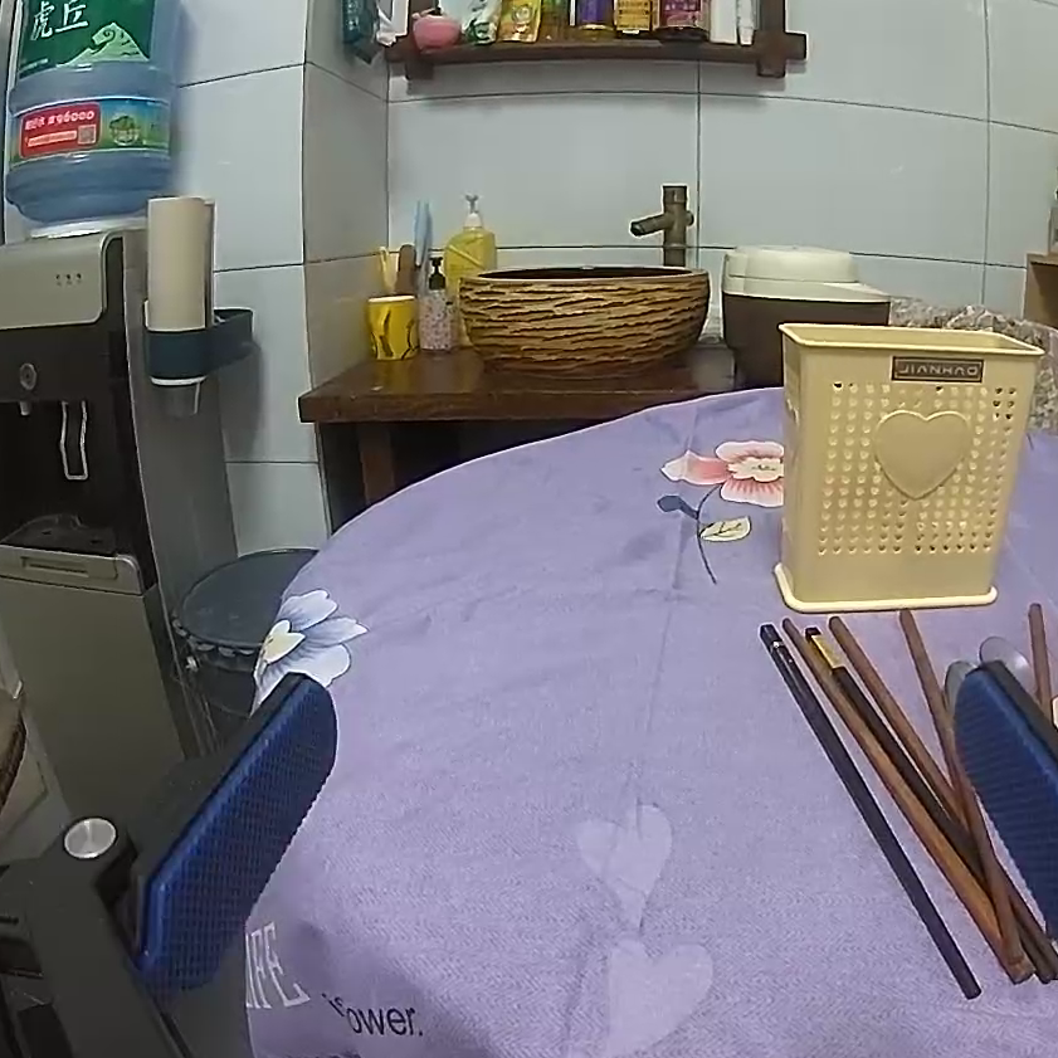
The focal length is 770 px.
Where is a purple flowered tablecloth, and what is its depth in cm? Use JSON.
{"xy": [594, 741], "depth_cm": 31.3}
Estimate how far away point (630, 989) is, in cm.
19.2
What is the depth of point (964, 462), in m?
0.396
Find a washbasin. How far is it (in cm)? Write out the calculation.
Position in the image: (588, 320)
Edges: (584, 266), (586, 372)
Span in the image = √((586 - 584)² + (372 - 266)²) = 106 px
Actual span ≈ 14.2 cm
Distance = focal length × actual span / span in the image = 770 × 14.2 / 106 = 103.2 cm
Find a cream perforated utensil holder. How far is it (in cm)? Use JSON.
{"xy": [908, 471], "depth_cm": 39.6}
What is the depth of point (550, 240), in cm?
138.8
